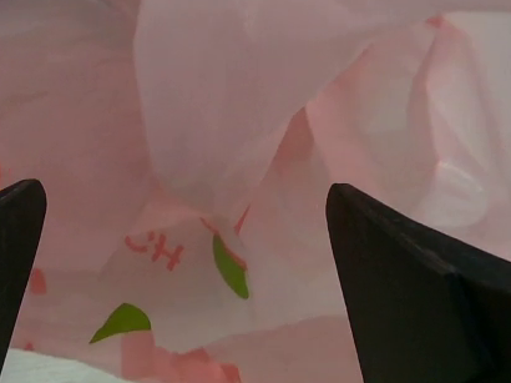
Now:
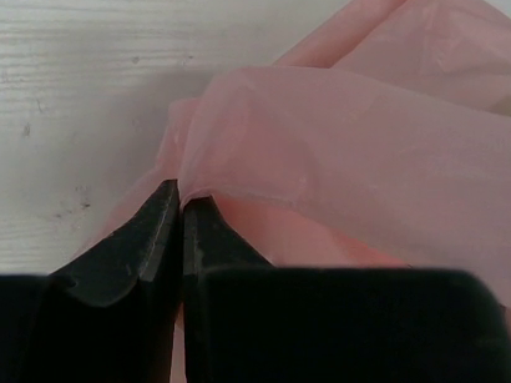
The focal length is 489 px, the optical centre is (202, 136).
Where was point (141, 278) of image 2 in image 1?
on the gripper
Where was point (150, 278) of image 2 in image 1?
on the gripper
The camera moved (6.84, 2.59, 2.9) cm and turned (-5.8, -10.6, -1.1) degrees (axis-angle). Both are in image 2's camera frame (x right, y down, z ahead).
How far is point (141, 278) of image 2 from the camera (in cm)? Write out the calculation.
Match in image 1: it moves with the camera, so can't triangulate
Depth by eye ~ 7.6 cm
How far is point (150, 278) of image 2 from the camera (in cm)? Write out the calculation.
Match in image 1: it moves with the camera, so can't triangulate
Depth by eye ~ 7.6 cm
